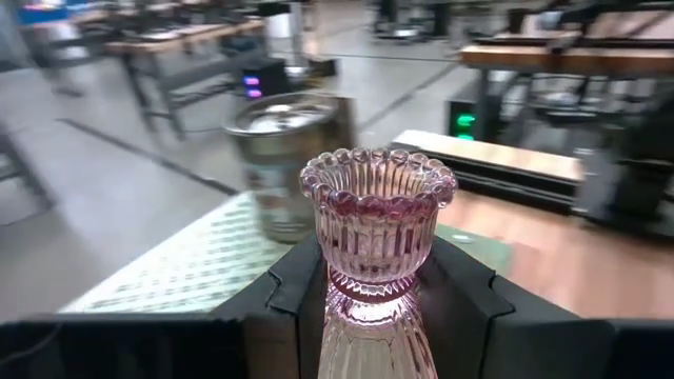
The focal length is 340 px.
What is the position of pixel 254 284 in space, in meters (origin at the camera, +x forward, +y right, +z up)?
(0.071, -0.018, -0.019)

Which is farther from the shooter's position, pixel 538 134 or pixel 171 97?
pixel 171 97

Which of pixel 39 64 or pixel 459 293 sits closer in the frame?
pixel 459 293

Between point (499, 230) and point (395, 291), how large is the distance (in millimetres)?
462

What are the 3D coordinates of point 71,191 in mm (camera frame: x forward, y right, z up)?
(2810, -2233, 18)

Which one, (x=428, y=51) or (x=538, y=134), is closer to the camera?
(x=538, y=134)

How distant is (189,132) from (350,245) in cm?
393.2

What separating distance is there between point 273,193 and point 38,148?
4719 mm

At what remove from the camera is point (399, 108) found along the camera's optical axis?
3.448 meters

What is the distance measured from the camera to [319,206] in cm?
8.4

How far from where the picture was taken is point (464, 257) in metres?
0.084

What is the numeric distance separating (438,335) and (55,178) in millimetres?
3949

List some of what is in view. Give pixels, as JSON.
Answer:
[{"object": "pink glass holder", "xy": [376, 223]}]

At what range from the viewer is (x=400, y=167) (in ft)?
0.331

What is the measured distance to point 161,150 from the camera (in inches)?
131.28

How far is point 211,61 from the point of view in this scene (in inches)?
138.22

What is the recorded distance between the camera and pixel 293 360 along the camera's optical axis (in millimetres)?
61

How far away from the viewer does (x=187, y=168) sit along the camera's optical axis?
2.924 meters
